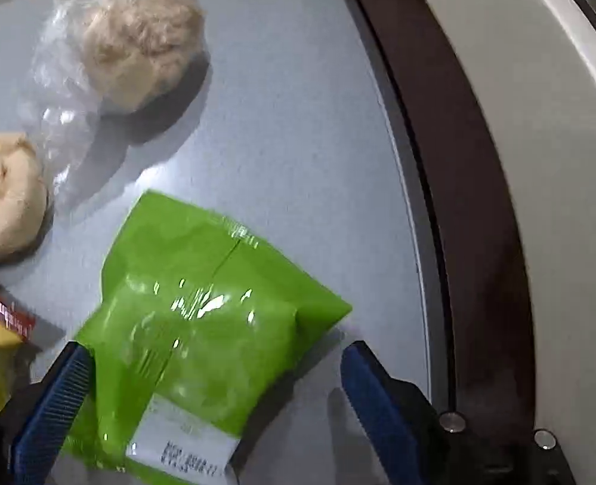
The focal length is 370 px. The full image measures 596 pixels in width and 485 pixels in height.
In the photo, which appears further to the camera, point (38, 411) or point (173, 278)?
point (173, 278)

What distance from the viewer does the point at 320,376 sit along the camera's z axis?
0.145 metres

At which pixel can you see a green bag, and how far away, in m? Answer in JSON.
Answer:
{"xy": [200, 330], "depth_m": 0.107}

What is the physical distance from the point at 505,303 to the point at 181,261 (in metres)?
0.109

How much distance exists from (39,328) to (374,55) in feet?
0.765

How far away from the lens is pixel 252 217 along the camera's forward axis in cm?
15.6

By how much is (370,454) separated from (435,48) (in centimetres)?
17.0

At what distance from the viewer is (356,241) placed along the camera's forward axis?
0.542 ft

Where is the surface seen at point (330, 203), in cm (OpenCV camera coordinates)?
(1.5, -1.7, 16.7)

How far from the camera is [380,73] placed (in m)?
0.201

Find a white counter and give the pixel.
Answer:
[564,186]

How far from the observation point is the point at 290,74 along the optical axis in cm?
18.4

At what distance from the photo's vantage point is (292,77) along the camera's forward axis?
184 millimetres

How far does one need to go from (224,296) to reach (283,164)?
0.256 ft

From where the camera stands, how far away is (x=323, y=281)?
15.6cm

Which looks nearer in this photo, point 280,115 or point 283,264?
point 283,264

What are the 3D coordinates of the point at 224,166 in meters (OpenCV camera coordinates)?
(-0.032, -0.034, 0.159)

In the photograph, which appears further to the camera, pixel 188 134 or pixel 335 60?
pixel 335 60

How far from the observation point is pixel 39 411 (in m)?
0.063
